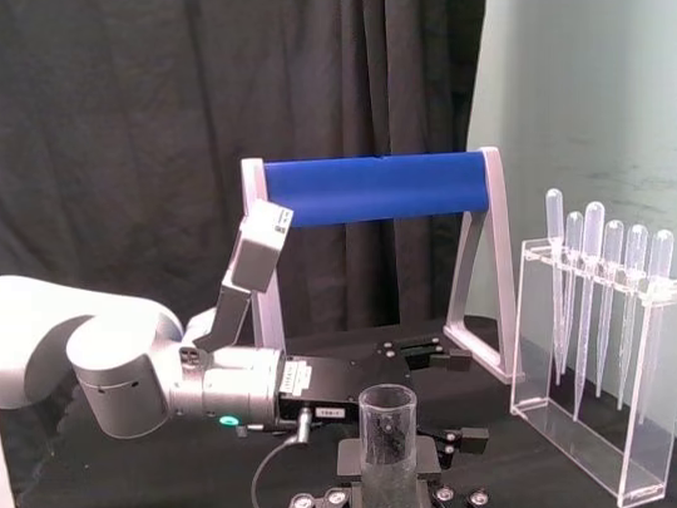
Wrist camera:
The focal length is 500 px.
1. Distance of the surface at 147,492 relative to the surface at 215,8? Tell me briefly.
Around 98.8 centimetres.
2. Estimate the distance from the camera to the surface at 624,477. Tell me briefly.
Around 37.5 centimetres.
3. What distance separates the surface at 75,59 from the camera? Tell me briefly.
107.8 centimetres, roughly.
4. does the surface at 50,113 sit further than 200 centimetres away from the lens
no
5. Which one is farther, camera-wise: the surface at 522,18 or the surface at 147,492? Tell me briefly.
The surface at 522,18 is further away.
6. How far does the surface at 624,477 sit from the surface at 75,59? Tell me briefly.
Approximately 120.5 centimetres.
7. Based on this photo, what's the distance between the surface at 522,18 and the surface at 50,113? Tell me briefly.
I get 105.9 centimetres.
8. Give me the depth of the surface at 215,8. Tell me briefly.
It's about 108.9 centimetres away.
